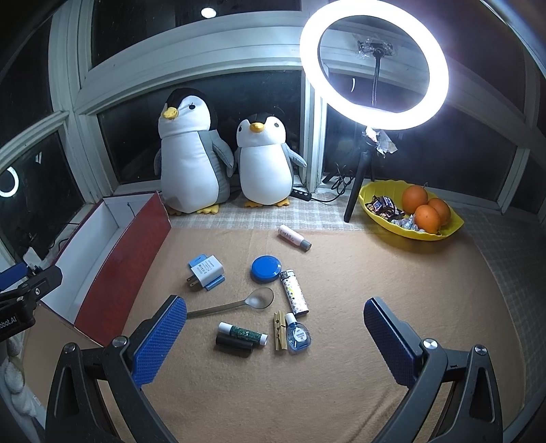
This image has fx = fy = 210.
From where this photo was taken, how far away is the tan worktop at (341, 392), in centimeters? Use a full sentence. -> Looking through the camera, the tan worktop at (341, 392) is about 20.4 cm away.
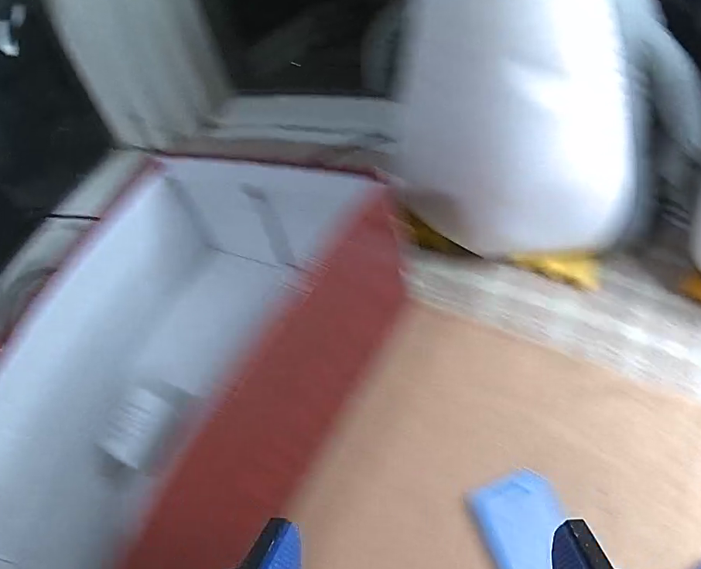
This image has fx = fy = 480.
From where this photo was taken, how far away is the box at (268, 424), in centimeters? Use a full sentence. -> Looking through the camera, the box at (268, 424) is about 19.5 cm away.
